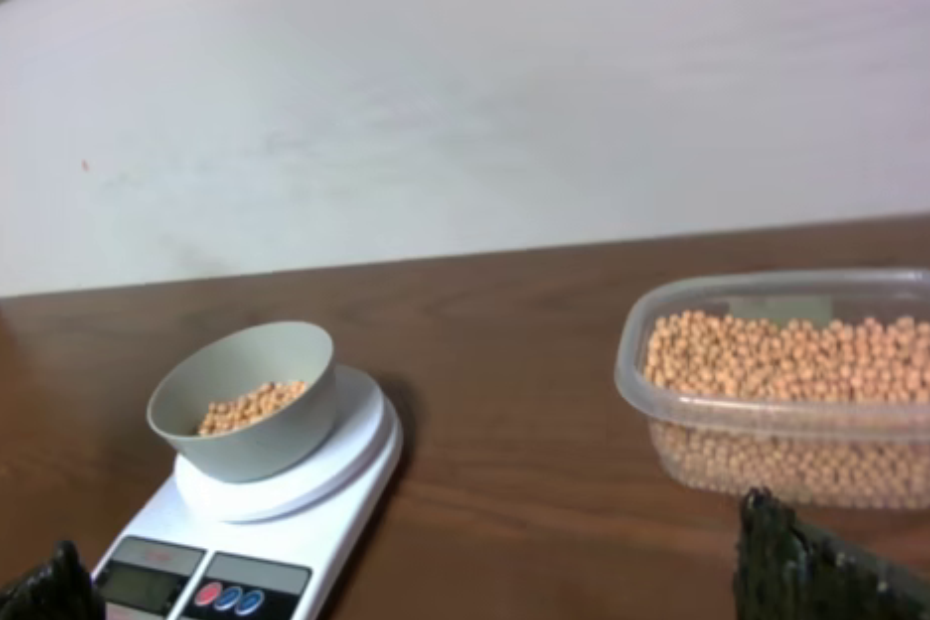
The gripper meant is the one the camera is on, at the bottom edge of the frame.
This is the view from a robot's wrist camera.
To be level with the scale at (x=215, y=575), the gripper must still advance 0.198 meters.
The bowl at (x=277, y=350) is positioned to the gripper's left.
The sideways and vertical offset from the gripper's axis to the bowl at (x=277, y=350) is 0.083 meters left and 0.112 meters down.
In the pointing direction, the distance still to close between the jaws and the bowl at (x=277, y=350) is 0.335 meters.
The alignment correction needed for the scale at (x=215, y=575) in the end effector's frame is 0.099 meters left and 0.186 meters down.
